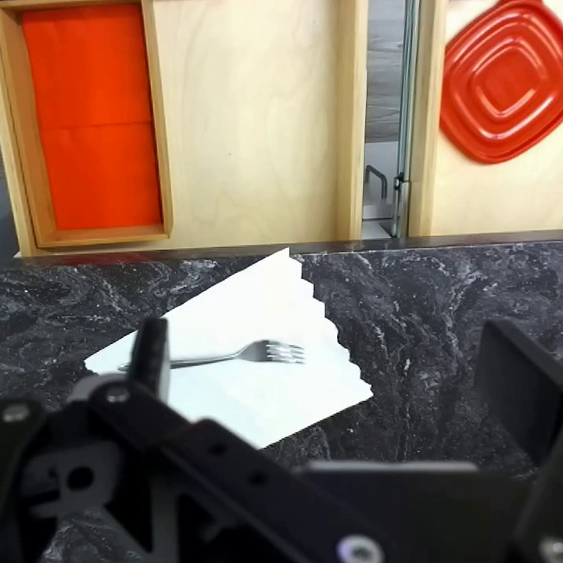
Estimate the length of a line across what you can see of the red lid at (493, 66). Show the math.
Actual size ~ 15.8 cm
Endpoints: (464, 29), (548, 134)
Size in the image = sqrt((548 - 464)**2 + (134 - 29)**2) = 134 px
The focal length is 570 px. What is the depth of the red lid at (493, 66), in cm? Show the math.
Distance = focal length * actual size / size in the image = 570 * 15.8 / 134 = 67.2 cm
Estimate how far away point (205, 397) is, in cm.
62.4
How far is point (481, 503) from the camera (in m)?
0.089
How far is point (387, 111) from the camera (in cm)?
67.3
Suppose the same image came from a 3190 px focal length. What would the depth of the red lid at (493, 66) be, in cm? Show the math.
Distance = focal length * actual size / size in the image = 3190 * 15.8 / 134 = 376.1 cm
